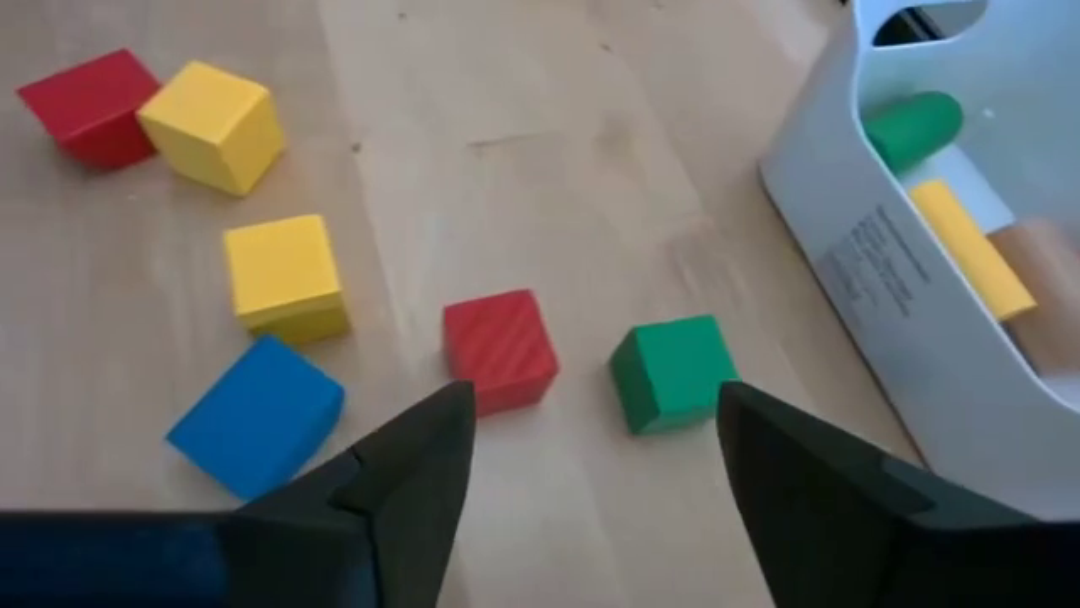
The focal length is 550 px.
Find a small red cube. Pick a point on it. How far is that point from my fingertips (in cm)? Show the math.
Where the fingertips would meet: pixel (594, 401), depth ≈ 10.9 cm
Small red cube: pixel (500, 352), depth ≈ 16.3 cm
Ahead = object depth − fingertip depth = 16.3 − 10.9 = 5.4 cm
Right of the fingertips ≈ -2.3 cm
Down from the fingertips ≈ -0.5 cm
Distance = √(ahead² + right² + down²) = √(5.4² + (-2.3)² + (-0.5)²) = 5.9 cm
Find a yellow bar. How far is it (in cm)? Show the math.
Location: (969, 249)
Edge pixels: (922, 183), (1018, 314)
Size in the image = √((1018 − 922)² + (314 − 183)²) = 162 px
True size ≈ 6.1 cm
Depth = focal length × true size ÷ size in the image = 550 × 6.1 ÷ 162 = 20.7 cm
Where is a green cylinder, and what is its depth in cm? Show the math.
Location: (913, 125)
Edge pixels: (901, 99), (931, 152)
Size in the image = √((931 − 901)² + (152 − 99)²) = 61 px
True size ≈ 2.8 cm
Depth = focal length × true size ÷ size in the image = 550 × 2.8 ÷ 61 = 25.2 cm
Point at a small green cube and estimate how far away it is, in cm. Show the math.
Location: (670, 372)
Edge pixels: (616, 391), (729, 356)
Size in the image = √((729 − 616)² + (391 − 356)²) = 118 px
True size ≈ 4.0 cm
Depth = focal length × true size ÷ size in the image = 550 × 4.0 ÷ 118 = 18.6 cm
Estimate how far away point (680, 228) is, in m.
0.23
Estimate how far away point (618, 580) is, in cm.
16.9
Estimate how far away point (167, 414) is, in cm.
16.8
